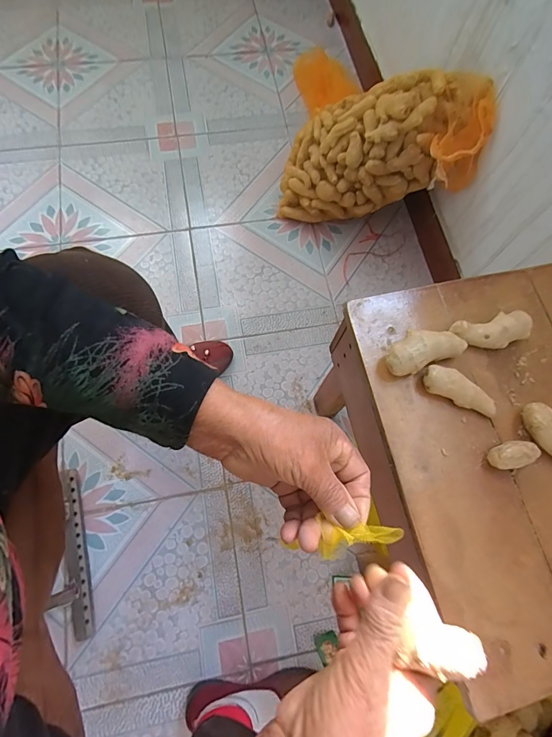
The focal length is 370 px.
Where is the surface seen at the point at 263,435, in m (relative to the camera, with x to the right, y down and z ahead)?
(-0.008, 0.043, 0.242)

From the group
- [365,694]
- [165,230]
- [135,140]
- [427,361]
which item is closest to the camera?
[365,694]

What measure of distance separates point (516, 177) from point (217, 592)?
88.8 cm

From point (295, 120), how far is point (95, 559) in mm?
1238

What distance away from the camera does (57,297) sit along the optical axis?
25.1 centimetres

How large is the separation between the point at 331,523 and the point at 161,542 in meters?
0.54

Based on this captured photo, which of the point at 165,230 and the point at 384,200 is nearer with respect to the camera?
the point at 384,200

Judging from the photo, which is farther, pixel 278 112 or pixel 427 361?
pixel 278 112

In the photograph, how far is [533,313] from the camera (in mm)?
430

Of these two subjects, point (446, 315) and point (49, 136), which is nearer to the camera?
point (446, 315)

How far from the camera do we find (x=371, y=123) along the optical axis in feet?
2.38

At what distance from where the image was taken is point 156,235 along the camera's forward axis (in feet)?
3.04

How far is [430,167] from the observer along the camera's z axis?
72.6cm

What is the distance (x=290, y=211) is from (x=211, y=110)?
494mm

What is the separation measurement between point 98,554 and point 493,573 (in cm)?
63.4

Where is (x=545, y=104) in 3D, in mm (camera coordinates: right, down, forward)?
(406, -398, 560)

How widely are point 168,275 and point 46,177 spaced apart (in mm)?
480

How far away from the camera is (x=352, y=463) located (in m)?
0.27

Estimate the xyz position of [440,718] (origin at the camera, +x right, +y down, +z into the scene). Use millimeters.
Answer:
(258, 551, 585)

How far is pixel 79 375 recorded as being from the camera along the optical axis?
0.801 feet

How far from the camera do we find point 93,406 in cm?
25.5

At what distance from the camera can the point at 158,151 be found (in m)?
1.05

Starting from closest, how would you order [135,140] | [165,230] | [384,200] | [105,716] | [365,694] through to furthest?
[365,694] < [105,716] < [384,200] < [165,230] < [135,140]
